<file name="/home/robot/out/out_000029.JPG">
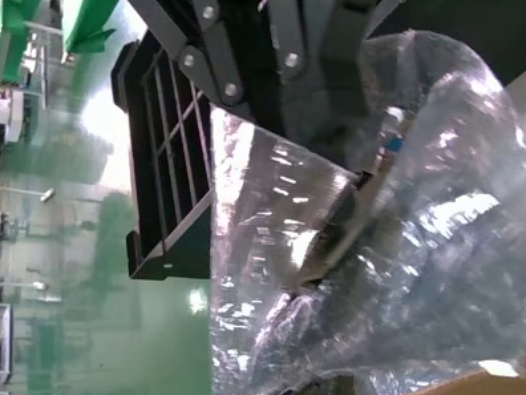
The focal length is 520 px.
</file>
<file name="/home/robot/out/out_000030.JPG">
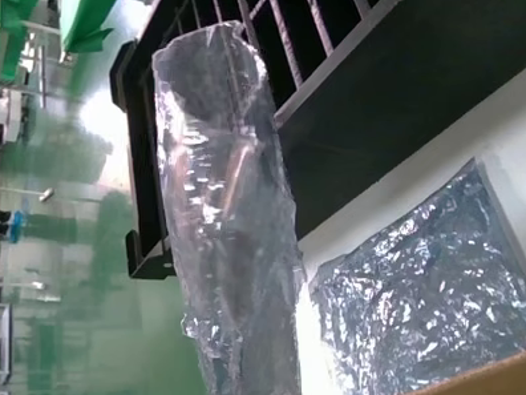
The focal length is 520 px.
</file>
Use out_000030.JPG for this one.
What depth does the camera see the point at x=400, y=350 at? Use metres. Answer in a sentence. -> From the lens, the point at x=400, y=350 is about 0.46 meters away.
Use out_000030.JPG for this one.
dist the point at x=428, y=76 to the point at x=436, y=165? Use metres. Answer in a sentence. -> Going straight from the point at x=428, y=76 to the point at x=436, y=165 covers 0.10 meters.
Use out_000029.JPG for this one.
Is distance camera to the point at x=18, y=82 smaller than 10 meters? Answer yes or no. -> Yes
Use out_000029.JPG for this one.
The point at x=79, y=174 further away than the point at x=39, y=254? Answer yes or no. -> No
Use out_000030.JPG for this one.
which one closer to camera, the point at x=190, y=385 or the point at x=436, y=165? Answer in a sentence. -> Of the point at x=190, y=385 and the point at x=436, y=165, the shallower in depth is the point at x=436, y=165.
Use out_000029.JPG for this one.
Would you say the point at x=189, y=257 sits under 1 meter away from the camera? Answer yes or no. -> Yes
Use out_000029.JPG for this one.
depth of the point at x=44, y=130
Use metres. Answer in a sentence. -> From the lens, the point at x=44, y=130 is about 6.10 meters away.
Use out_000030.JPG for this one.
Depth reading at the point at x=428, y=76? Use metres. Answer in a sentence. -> The camera's distance to the point at x=428, y=76 comes out to 0.40 meters.
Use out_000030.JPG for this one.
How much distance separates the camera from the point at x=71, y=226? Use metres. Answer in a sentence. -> Looking through the camera, the point at x=71, y=226 is about 4.58 meters away.
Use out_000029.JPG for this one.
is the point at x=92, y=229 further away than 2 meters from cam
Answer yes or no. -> Yes
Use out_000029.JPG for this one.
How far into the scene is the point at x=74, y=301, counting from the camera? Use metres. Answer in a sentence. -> The point at x=74, y=301 lies at roughly 4.29 meters from the camera.
